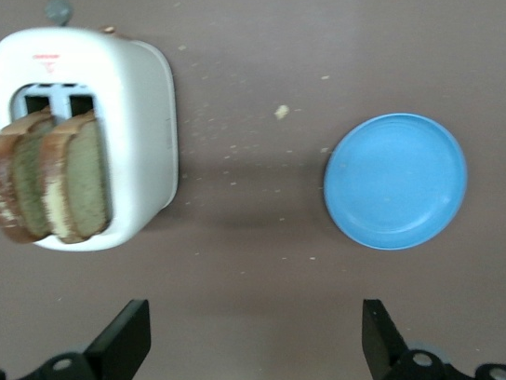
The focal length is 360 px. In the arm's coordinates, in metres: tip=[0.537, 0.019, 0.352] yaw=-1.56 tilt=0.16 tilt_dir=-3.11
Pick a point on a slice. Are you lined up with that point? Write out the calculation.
Slice: at (11, 153)
Spot straight below the gripper: (271, 151)
Error right in the image ≈ -0.203 m
Error up in the image ≈ 0.047 m
Image right, in the arm's axes = (cos(yaw), sin(yaw)) = (cos(-1.56), sin(-1.56)) = (0.011, -1.000)
Image up, in the arm's axes = (-sin(yaw), cos(yaw)) = (1.000, 0.011)
Move = error right × image right + error up × image up = -0.203 × (0.011, -1.000) + 0.047 × (1.000, 0.011) = (0.045, 0.204) m
Target = tip + move = (0.537, 0.019) + (0.045, 0.204) = (0.582, 0.223) m
Distance to move = √(0.045² + 0.204²) = 0.209 m
Lined up (within 0.02 m)? 0.209 ≥ 0.02, so no
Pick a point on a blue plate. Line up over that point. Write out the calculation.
Blue plate: at (395, 176)
Spot straight below the gripper: (271, 151)
Error right in the image ≈ 0.179 m
Error up in the image ≈ -0.039 m
Image right, in the arm's axes = (cos(yaw), sin(yaw)) = (cos(-1.56), sin(-1.56)) = (0.011, -1.000)
Image up, in the arm's axes = (-sin(yaw), cos(yaw)) = (1.000, 0.011)
Move = error right × image right + error up × image up = 0.179 × (0.011, -1.000) + (-0.039) × (1.000, 0.011) = (-0.037, -0.179) m
Target = tip + move = (0.537, 0.019) + (-0.037, -0.179) = (0.500, -0.160) m
Distance to move = √((-0.037)² + (-0.179)²) = 0.183 m
Lined up to begin with (within 0.02 m)? 0.183 ≥ 0.02, so no
